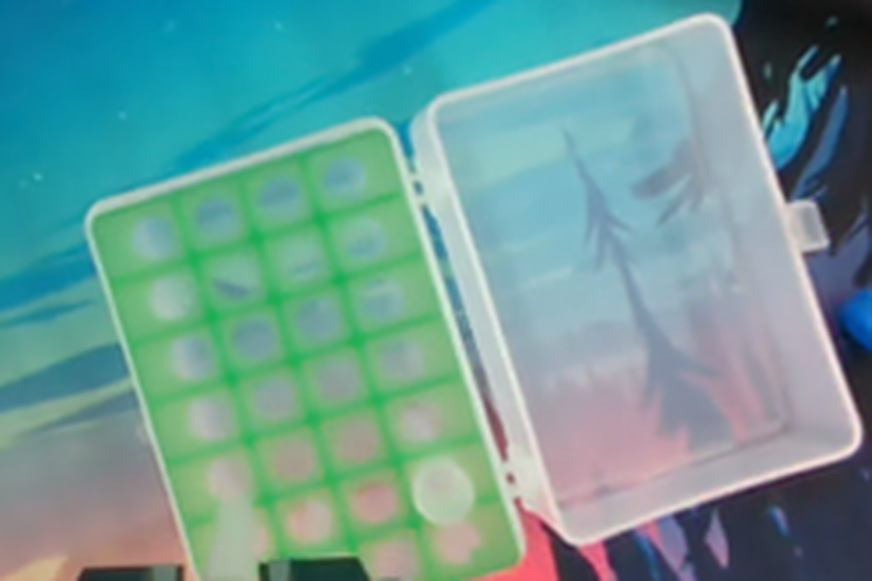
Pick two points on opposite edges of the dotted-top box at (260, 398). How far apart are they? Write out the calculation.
True span: about 8.5 cm
Endpoints: (150, 434), (457, 337)
Apparent span = sqrt((457 - 150)^2 + (434 - 337)^2) = 322 px
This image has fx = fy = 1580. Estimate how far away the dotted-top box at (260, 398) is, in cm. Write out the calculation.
Depth = focal length * true span / apparent span = 1580 * 8.5 / 322 = 41.7 cm
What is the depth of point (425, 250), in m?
0.416
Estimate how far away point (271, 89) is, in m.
0.552
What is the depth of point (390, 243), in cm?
41.6
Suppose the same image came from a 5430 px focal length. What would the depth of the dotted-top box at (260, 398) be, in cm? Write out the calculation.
Depth = focal length * true span / apparent span = 5430 * 8.5 / 322 = 143.3 cm
